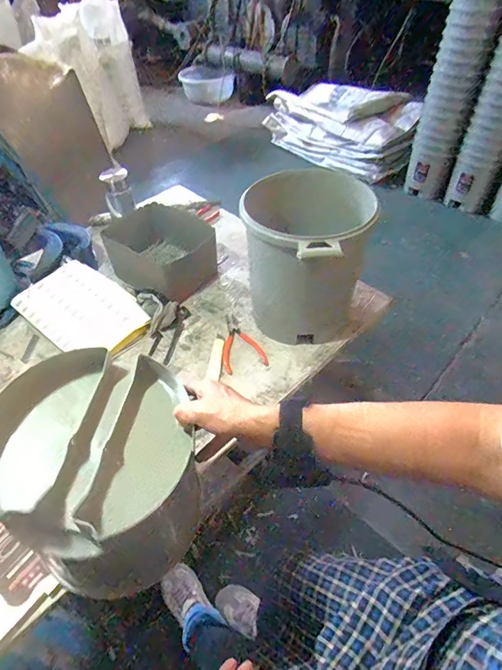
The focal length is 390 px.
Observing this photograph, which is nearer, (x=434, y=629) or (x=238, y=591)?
(x=434, y=629)

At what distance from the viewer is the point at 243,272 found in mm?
999

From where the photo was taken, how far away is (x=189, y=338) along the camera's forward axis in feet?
2.759

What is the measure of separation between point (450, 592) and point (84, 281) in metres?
0.900

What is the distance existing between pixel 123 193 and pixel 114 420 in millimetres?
791

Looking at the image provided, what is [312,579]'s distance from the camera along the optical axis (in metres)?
0.591

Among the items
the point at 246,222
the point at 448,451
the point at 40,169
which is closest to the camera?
the point at 448,451

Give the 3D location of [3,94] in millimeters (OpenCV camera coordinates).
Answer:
(-993, -961, 1568)

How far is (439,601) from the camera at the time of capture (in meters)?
0.462

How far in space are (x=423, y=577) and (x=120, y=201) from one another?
40.28 inches

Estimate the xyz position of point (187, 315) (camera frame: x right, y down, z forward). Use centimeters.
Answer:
(-14.7, -4.4, 90.3)

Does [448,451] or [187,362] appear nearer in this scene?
[448,451]

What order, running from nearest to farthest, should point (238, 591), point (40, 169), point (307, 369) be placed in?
point (307, 369)
point (238, 591)
point (40, 169)

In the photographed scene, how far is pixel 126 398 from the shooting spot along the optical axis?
1.421 ft

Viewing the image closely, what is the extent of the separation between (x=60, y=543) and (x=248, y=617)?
75.7 cm

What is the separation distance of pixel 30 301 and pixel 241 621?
895 millimetres

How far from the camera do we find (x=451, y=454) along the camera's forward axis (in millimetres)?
311

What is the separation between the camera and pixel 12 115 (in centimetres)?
163.9

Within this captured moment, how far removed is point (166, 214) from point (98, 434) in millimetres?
700

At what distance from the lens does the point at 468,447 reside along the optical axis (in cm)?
30.4

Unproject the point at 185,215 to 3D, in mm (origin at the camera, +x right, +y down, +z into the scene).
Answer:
(-162, -293, 967)

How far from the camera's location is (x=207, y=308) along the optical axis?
912mm

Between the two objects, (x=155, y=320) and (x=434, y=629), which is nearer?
(x=434, y=629)
